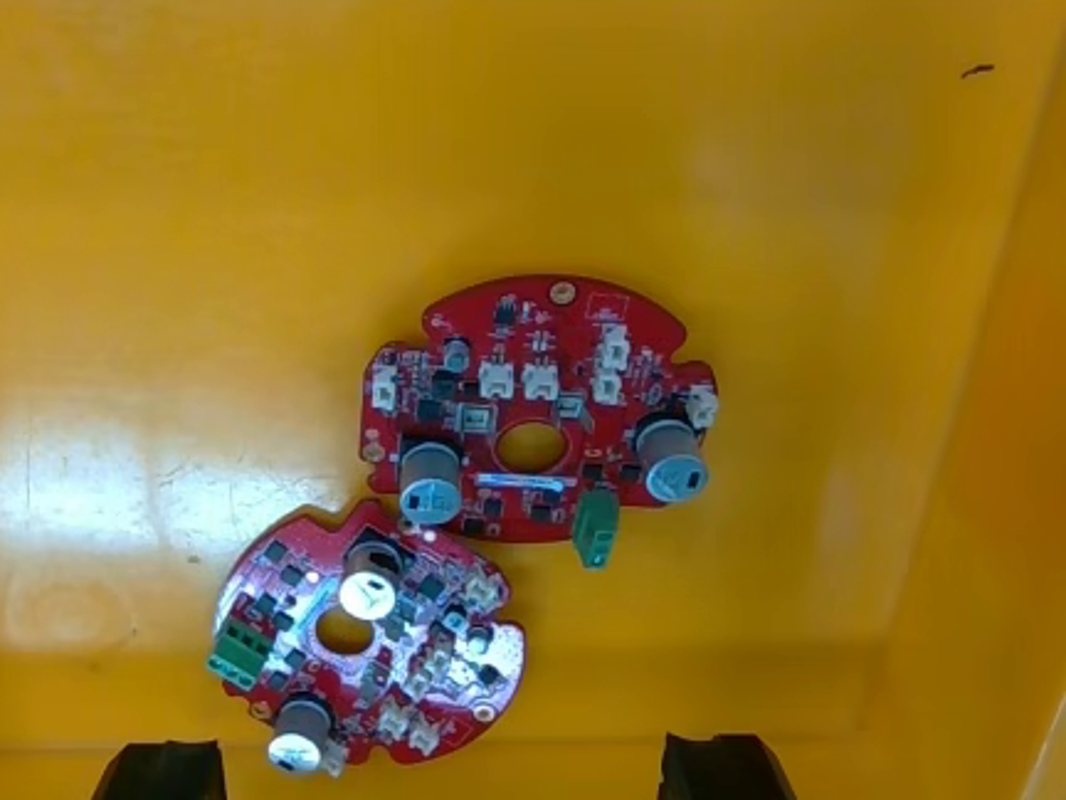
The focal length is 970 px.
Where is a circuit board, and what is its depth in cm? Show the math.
Location: (437, 667)
Opposite edges: (230, 575), (501, 710)
Size in the image = √((501 − 230)² + (710 − 575)²) = 303 px
Actual size ≈ 9.2 cm
Distance from the camera = focal length × actual size / size in the image = 970 × 9.2 / 303 = 29.5 cm
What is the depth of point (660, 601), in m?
0.294
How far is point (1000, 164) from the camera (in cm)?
23.8
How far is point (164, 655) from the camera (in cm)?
29.4
